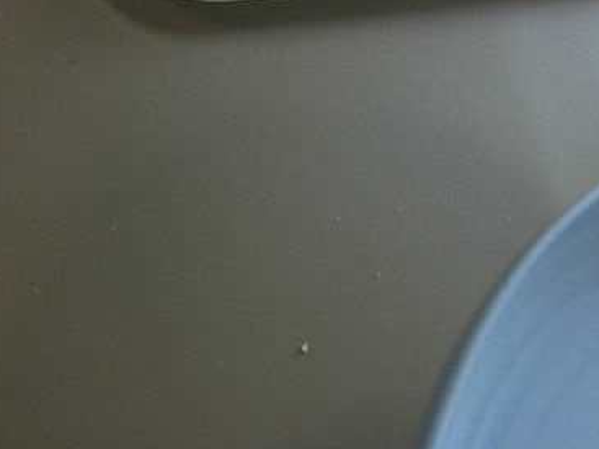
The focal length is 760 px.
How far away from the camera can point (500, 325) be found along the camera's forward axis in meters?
0.176

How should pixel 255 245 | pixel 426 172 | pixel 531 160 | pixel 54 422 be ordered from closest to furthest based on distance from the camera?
pixel 54 422 → pixel 255 245 → pixel 426 172 → pixel 531 160

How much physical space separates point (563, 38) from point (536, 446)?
190 mm

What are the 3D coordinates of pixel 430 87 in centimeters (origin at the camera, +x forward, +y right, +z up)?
(28.0, 4.8, 5.1)

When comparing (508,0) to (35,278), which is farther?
(508,0)

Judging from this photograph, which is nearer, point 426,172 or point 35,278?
point 35,278

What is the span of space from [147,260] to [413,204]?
3.79 inches

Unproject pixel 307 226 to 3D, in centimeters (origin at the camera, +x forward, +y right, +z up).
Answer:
(25.0, 0.3, -0.1)

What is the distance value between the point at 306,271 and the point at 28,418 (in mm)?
93

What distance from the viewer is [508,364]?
18.1 centimetres

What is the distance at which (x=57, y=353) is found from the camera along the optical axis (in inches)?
8.40

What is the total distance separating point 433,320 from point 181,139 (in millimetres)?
105

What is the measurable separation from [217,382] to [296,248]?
0.050 m

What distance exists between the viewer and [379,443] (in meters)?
0.246

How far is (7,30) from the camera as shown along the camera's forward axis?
22.4 centimetres

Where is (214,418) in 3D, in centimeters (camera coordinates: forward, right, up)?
(22.7, -2.5, -5.8)

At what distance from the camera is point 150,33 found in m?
0.241

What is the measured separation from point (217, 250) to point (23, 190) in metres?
0.059

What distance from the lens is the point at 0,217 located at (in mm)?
214

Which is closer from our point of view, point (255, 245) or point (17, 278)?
point (17, 278)

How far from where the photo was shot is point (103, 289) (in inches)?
8.71

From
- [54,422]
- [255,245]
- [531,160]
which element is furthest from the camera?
[531,160]

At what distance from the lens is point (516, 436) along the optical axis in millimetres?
183
